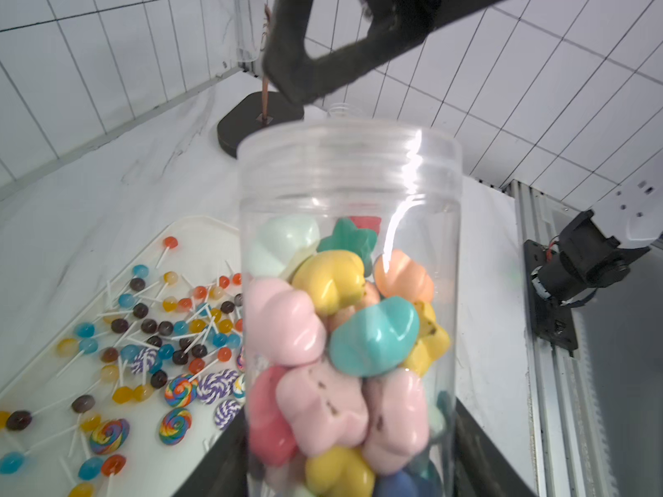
Q1. Need depth of the point at (71, 17) from the camera. Use mm. No need to be exact. Digits only.
A1. 383

Q2. Need depth of the white tray located at (196, 224) from the camera. Use mm. No need to be exact. Digits only.
A2. 393

Q3. Need depth of the point at (187, 29) from the camera. Use mm. No need to be exact. Digits only.
A3. 539

Q4. Need depth of the point at (561, 453) from the camera. Use mm. No need to be exact. Digits only.
A4. 312

